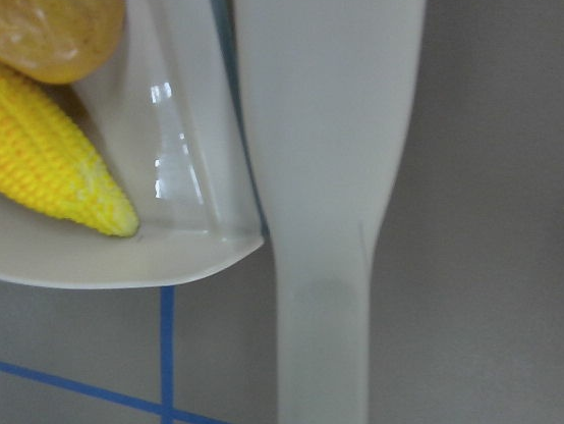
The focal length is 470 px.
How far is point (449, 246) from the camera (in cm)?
26.0
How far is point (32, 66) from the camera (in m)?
0.196
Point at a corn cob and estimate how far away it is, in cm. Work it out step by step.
Position in the image: (14, 138)
Opposite edges: (5, 195), (58, 107)
Apparent span = sqrt((58 - 5)^2 + (195 - 107)^2) = 103 px
True span: about 4.9 cm
Depth = focal length * true span / apparent span = 470 * 4.9 / 103 = 22.4 cm
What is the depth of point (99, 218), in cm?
23.2
